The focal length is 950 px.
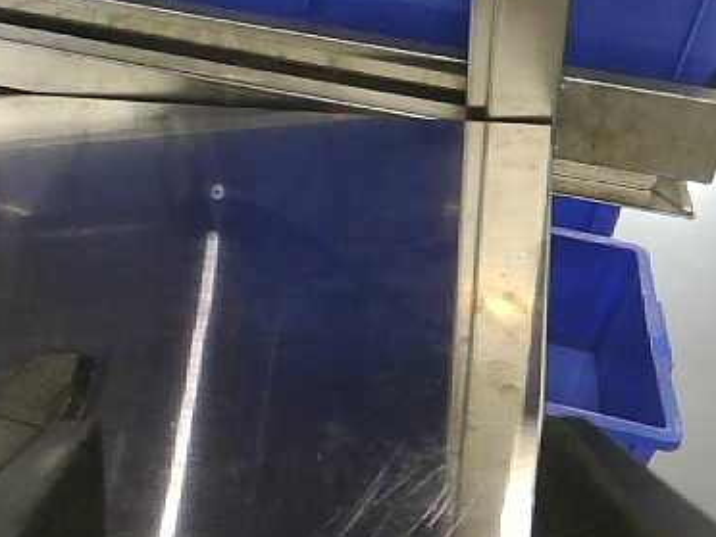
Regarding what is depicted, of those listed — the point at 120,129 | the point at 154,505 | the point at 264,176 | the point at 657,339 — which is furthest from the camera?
the point at 657,339

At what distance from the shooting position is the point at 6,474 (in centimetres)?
9.9

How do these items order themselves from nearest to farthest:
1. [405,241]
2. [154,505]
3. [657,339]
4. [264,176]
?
1. [154,505]
2. [405,241]
3. [264,176]
4. [657,339]

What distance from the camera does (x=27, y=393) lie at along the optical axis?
1.440ft

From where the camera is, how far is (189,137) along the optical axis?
26.62 inches

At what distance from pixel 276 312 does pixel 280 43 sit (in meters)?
0.297

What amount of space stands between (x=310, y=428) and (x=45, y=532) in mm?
349

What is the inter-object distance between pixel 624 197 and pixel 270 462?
0.467 metres

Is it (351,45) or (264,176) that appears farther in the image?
(351,45)

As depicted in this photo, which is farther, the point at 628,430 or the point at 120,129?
the point at 628,430

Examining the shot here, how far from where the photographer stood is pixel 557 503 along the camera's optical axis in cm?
11.2

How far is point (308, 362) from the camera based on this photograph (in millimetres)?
476

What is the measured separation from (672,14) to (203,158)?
369mm

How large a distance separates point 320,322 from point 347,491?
0.117 m

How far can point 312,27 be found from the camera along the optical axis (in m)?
0.738

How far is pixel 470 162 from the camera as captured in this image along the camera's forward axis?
0.633 m

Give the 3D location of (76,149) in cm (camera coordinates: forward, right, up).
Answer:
(66.1, -19.8, 8.4)

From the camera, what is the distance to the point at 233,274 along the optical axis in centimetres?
54.0

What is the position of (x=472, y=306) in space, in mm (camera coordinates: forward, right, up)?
(509, 61, -20)

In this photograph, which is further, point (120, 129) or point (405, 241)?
point (120, 129)

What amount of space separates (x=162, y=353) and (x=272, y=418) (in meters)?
0.076

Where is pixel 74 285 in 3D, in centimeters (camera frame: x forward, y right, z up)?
(53.1, -16.0, -1.0)

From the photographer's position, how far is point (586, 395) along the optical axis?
131.4 centimetres
